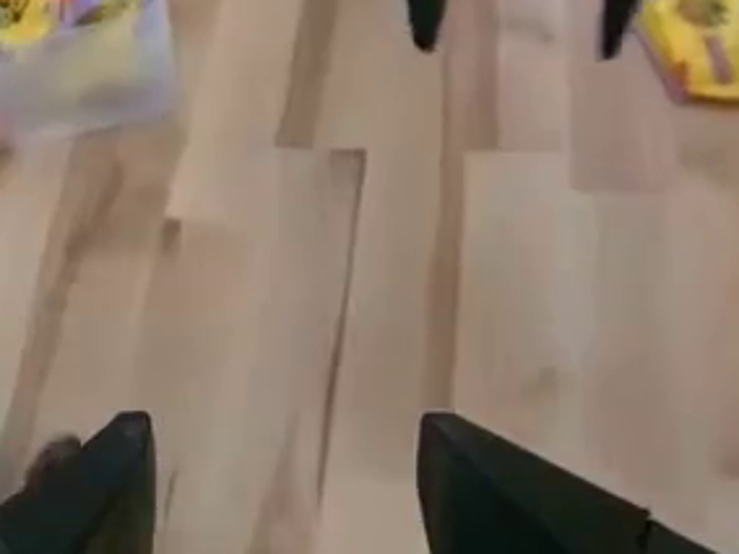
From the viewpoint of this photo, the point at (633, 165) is 38.2 centimeters away.
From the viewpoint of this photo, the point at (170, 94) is 41.0 centimeters away.
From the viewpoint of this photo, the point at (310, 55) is 43.0 centimeters away.
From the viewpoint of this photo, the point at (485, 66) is 42.0 centimeters away.
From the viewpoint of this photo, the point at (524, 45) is 42.6 centimeters away.
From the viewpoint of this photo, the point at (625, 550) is 7.3 centimeters away.
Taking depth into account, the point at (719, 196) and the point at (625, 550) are 32.5 centimeters apart.
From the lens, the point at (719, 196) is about 37.2 centimeters away.
